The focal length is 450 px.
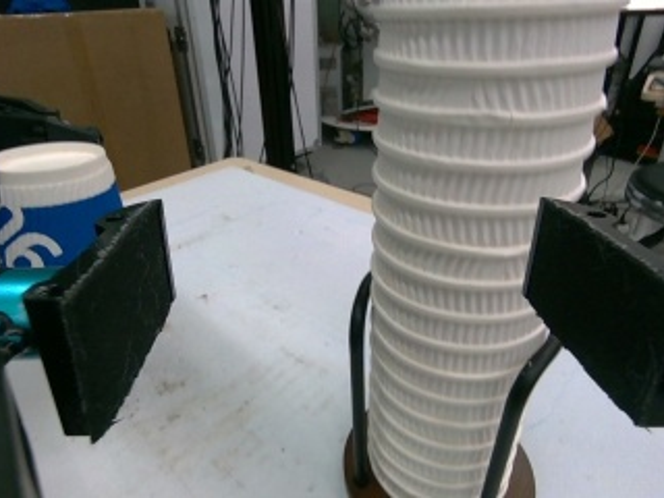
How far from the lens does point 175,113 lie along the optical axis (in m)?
2.051

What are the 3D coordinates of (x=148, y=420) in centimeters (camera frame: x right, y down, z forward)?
(-12.8, 11.9, 30.8)

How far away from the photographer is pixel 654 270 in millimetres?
72

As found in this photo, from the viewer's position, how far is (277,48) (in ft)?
4.919

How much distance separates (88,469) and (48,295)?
0.274m

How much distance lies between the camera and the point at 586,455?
0.918 feet

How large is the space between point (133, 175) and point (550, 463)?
206.2 cm

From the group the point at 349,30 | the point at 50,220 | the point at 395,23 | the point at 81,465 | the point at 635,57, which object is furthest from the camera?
the point at 349,30

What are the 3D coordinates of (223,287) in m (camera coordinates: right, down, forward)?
(-0.110, 0.039, 0.452)

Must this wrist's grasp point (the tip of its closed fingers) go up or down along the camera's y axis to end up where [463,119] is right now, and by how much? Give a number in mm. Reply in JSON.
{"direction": "up", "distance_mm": 46}

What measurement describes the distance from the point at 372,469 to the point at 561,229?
0.683ft

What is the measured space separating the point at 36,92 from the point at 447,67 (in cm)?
196.1

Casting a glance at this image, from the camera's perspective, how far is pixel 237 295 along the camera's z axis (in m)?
0.439

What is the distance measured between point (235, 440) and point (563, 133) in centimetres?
25.9

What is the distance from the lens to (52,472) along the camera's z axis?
10.78 inches

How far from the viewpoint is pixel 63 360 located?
0.064 meters

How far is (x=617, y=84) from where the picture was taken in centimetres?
255.5

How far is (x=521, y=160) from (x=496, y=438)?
113 millimetres

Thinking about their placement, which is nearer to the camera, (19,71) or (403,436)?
(403,436)

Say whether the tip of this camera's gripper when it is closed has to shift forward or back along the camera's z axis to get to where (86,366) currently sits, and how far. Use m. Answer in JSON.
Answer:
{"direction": "back", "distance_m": 0.047}

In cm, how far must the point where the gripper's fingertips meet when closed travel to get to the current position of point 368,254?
39.3

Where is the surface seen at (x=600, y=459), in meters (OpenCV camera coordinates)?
(0.161, 0.127, 0.277)

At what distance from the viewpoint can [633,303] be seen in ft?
0.250

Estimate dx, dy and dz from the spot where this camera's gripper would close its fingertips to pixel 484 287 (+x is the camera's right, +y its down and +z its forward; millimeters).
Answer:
(50, 7, 49)

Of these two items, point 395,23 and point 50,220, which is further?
point 50,220

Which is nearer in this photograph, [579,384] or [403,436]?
[403,436]

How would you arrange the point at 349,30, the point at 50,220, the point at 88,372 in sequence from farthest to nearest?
the point at 349,30 → the point at 50,220 → the point at 88,372
